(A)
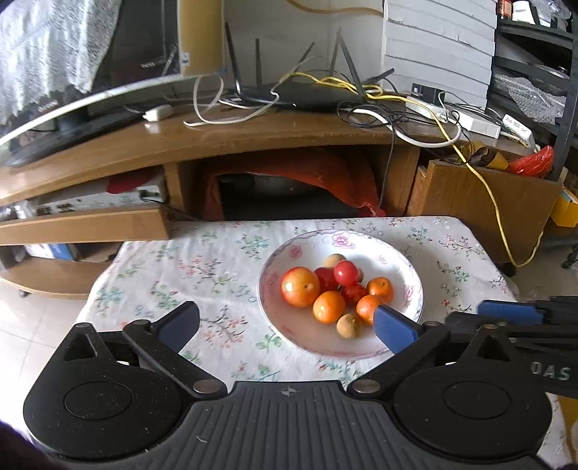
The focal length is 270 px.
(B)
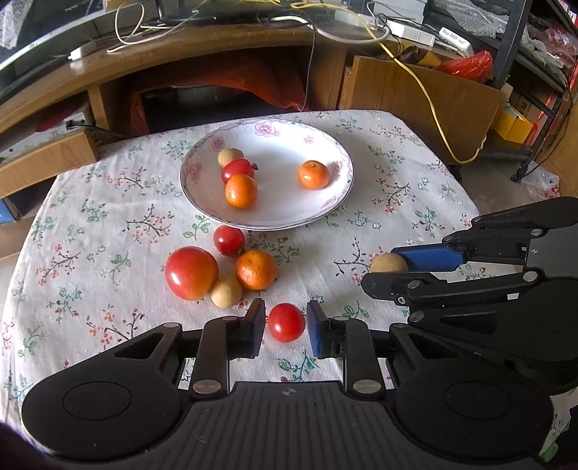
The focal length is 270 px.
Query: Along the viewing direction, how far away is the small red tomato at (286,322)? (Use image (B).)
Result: Estimated at 17.7 centimetres.
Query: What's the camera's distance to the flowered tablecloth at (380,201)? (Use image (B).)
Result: Depth: 29.5 centimetres.
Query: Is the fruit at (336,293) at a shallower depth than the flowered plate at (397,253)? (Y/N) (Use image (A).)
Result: Y
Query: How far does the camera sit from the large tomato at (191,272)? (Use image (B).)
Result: Roughly 19.1 centimetres from the viewpoint.
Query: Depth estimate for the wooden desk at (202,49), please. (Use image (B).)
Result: Around 29.2 centimetres.
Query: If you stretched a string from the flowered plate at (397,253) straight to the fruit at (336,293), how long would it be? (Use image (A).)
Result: ~10.5 centimetres
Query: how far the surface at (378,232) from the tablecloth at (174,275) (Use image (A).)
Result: Looks like 30.0 centimetres.
